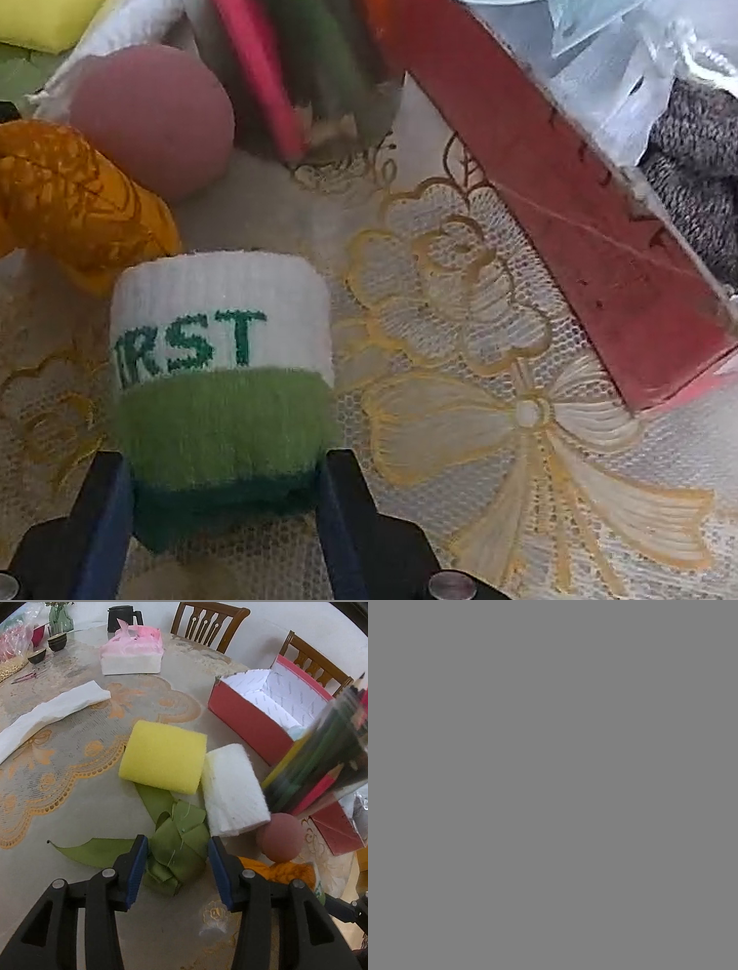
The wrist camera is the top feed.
Of the red box near (536,151) and the rolled green-and-white sock near (223,398), the one sitting further away is the red box.
Measured in 3D, the distance from the red box near (536,151) to pixel (584,141) is two centimetres.
The camera is separated from the orange knitted toy near (65,203) by eleven centimetres.
From where the picture was taken, the pink ball near (151,121) is about thirteen centimetres away.
The distance from the camera to pixel (467,274) is seventeen centimetres.
Looking through the camera, pixel (584,141) is about thirteen centimetres away.
